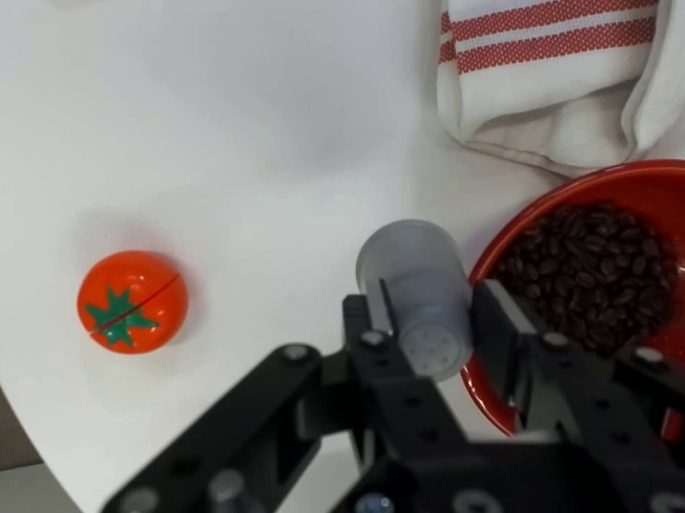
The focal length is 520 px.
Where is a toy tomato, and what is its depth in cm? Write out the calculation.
Pixel: (131, 301)
Edge pixels: (132, 251), (132, 353)
Span in the image = 353 - 251 = 102 px
True span ≈ 5.6 cm
Distance from the camera = focal length * true span / span in the image = 520 * 5.6 / 102 = 28.5 cm
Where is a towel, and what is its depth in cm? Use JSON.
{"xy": [572, 75], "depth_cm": 22.9}
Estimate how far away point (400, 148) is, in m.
0.283
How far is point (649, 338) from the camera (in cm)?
30.2
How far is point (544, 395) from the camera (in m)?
0.114
